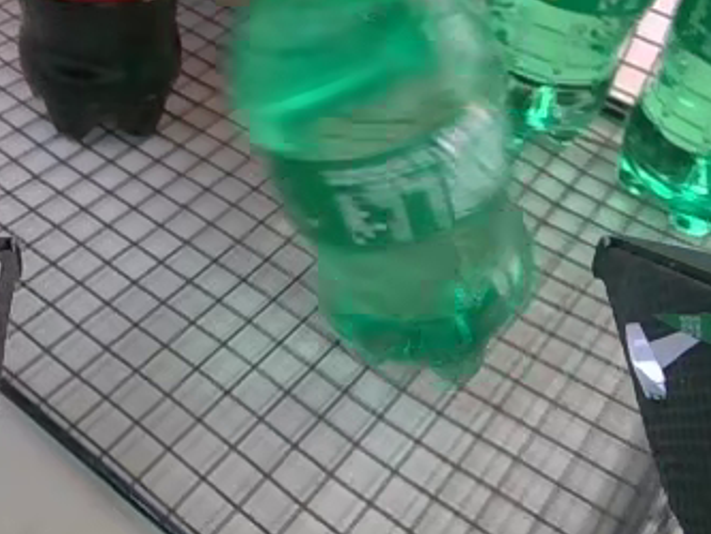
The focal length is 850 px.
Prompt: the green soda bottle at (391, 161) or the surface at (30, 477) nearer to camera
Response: The green soda bottle at (391, 161), by the look of it.

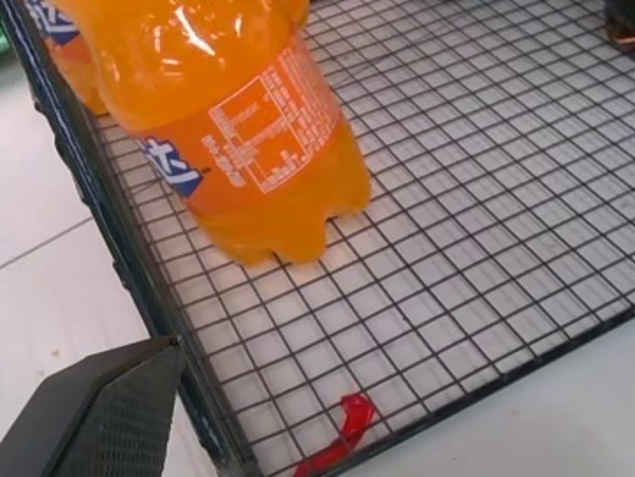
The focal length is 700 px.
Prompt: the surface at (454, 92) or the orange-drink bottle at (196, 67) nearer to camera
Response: The orange-drink bottle at (196, 67), by the look of it.

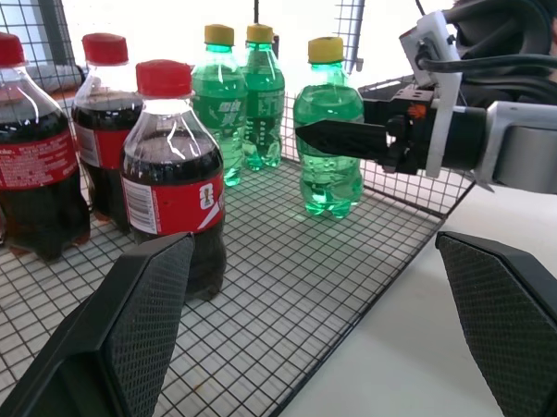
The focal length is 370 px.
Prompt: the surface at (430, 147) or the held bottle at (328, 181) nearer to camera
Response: The surface at (430, 147), by the look of it.

